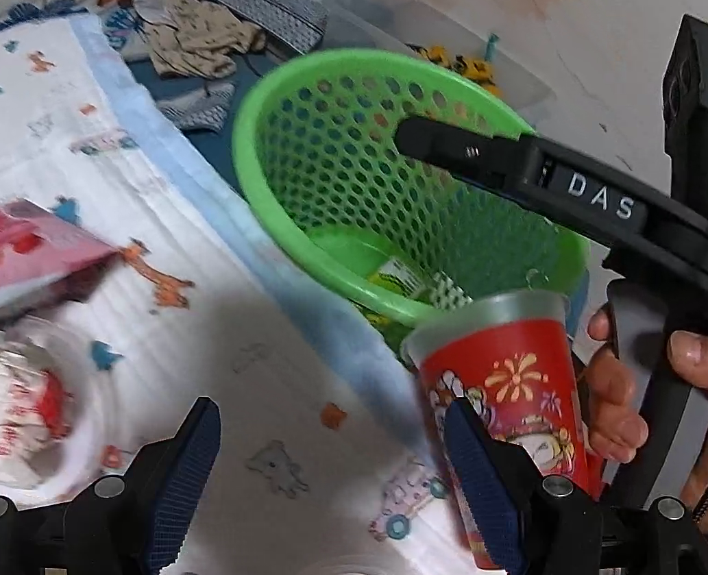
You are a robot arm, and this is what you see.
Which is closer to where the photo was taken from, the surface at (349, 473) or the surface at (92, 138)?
The surface at (349, 473).
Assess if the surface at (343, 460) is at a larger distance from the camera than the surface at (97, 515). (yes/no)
Yes.
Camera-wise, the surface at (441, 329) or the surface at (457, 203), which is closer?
The surface at (441, 329).
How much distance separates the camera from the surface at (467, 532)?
Roughly 17.7 centimetres.
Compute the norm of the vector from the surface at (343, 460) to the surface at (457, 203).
Roughly 31.9 centimetres.
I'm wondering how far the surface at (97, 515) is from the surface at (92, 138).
Roughly 27.0 centimetres.
